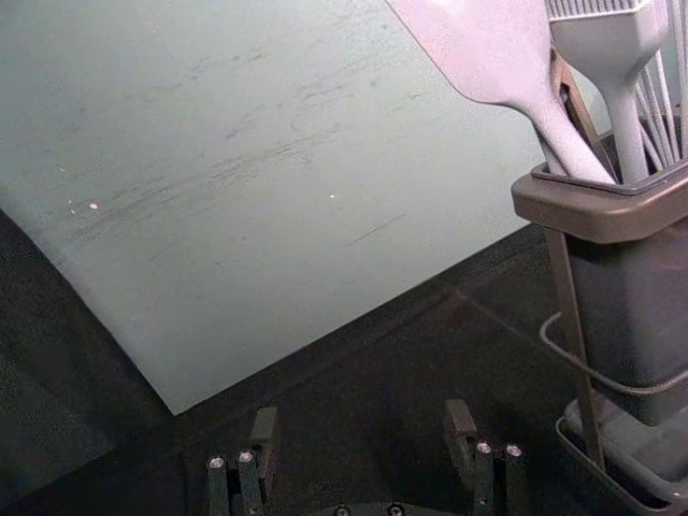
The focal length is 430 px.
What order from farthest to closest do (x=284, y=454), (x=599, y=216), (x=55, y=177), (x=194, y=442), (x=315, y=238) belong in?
(x=315, y=238) → (x=55, y=177) → (x=194, y=442) → (x=284, y=454) → (x=599, y=216)

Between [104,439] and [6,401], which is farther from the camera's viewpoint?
[104,439]

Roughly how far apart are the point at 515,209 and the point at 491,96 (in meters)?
0.051

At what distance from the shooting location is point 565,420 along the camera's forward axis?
256 millimetres

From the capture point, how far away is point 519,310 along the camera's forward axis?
0.359 meters

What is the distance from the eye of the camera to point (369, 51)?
0.654 m

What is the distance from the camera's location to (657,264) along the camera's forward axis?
0.152 meters

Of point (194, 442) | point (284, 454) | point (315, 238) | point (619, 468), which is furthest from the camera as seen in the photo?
point (315, 238)

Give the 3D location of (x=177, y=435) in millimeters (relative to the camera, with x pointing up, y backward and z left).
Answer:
(-164, -374, 149)

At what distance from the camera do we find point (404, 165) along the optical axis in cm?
73.0

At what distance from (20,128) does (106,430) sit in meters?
0.426

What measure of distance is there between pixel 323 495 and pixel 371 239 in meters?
0.516

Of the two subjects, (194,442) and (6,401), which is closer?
(194,442)

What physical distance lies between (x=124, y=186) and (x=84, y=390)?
0.950 feet

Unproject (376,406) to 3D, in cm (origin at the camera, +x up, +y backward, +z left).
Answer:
(-11.9, -32.4, -2.4)

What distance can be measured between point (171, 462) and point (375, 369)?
0.187m

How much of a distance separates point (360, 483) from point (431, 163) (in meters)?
0.583

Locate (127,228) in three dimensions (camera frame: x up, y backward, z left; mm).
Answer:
(34, -613, 318)

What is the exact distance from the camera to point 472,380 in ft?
1.031

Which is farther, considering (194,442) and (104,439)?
(104,439)

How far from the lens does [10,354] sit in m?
0.522

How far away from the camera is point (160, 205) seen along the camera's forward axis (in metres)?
0.619

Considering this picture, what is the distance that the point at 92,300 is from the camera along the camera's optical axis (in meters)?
0.625
